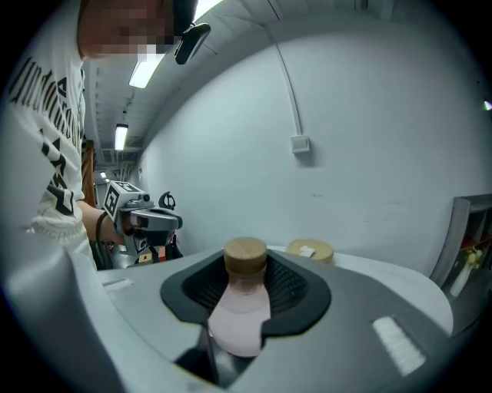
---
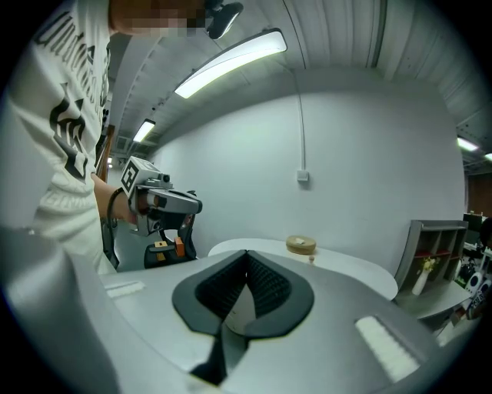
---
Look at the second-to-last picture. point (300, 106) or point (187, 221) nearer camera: point (300, 106)
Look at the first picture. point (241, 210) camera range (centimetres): 82.6
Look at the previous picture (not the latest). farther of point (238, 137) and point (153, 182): point (153, 182)
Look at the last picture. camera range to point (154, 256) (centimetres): 98.3
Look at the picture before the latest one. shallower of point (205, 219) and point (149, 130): point (205, 219)
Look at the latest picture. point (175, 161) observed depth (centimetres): 200.3
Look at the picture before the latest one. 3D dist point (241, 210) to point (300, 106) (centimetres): 76.0
